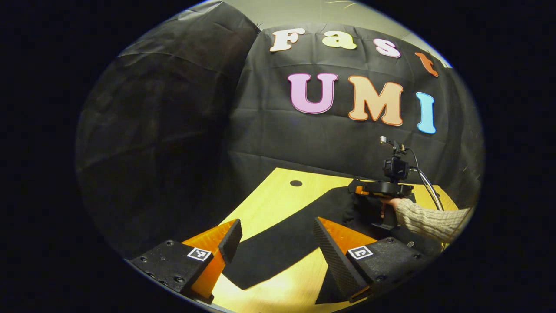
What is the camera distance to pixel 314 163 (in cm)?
78.1

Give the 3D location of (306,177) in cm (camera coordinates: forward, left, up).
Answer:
(58.5, -12.4, -9.7)

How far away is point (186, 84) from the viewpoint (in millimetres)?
392

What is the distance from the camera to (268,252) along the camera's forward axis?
0.221 metres

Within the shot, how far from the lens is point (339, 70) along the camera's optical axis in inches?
22.67

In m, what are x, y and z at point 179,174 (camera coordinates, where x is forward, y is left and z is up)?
(0.469, 0.418, -0.082)

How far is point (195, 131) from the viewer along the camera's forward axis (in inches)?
20.96

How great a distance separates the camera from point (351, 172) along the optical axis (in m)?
0.709

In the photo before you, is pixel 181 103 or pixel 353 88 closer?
pixel 181 103

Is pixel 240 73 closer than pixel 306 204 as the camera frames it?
No

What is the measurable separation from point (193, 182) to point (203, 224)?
31.6 cm

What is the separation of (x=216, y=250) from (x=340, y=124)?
0.760 m

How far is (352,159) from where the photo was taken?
687 millimetres

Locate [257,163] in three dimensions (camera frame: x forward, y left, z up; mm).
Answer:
(927, 140, -44)

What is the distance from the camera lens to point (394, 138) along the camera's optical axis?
0.548m

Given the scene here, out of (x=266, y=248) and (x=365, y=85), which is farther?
(x=365, y=85)

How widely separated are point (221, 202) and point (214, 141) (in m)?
0.477

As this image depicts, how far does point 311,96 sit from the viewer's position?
27.44 inches

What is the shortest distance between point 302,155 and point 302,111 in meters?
0.292

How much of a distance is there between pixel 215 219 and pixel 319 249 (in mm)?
784

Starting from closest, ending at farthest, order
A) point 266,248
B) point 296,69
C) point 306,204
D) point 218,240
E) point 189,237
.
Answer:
point 218,240 < point 266,248 < point 306,204 < point 189,237 < point 296,69

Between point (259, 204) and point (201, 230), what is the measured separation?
1.851 feet

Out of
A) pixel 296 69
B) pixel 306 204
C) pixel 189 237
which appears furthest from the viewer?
pixel 296 69
